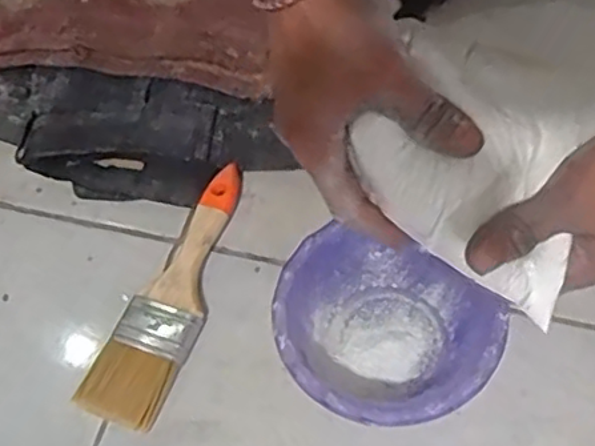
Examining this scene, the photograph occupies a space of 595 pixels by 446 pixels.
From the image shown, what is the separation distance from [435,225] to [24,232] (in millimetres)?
315

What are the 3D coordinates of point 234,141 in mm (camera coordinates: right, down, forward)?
(-44, -57, 531)

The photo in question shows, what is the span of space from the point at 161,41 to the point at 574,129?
0.331 metres

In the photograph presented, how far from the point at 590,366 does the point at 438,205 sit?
177 mm

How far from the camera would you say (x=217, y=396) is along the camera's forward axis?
1.494 feet

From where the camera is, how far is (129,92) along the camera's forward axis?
546 millimetres

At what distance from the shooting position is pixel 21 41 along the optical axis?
0.589 meters

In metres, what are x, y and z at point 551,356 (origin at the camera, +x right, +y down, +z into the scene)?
(0.156, 0.082, 0.448)

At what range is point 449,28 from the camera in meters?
0.612

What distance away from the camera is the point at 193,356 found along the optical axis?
1.554 feet

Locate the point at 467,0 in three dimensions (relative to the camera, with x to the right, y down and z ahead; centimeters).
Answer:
(14.2, -18.4, 61.8)

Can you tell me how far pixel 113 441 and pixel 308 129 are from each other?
234 mm

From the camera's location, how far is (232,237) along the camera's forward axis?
0.516 m

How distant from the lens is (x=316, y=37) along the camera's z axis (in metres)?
0.327

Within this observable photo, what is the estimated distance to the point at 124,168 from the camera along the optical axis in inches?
20.80

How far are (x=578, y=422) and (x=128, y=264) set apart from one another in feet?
0.988

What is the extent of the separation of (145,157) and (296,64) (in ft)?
0.704

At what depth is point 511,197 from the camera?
34.3 centimetres
